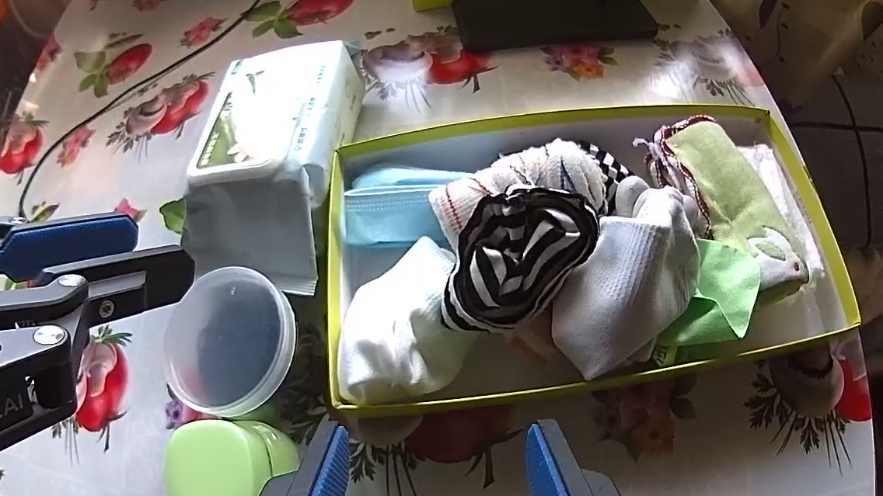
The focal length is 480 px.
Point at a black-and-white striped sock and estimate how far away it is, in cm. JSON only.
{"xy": [514, 256], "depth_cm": 19.5}
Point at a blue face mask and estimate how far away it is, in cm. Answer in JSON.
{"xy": [389, 217], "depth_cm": 24.7}
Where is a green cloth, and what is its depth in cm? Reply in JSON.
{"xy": [731, 178], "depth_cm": 21.0}
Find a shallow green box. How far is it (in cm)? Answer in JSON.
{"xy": [513, 394], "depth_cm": 19.9}
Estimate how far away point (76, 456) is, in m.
0.26
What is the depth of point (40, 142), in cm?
38.4
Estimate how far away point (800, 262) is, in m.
0.18
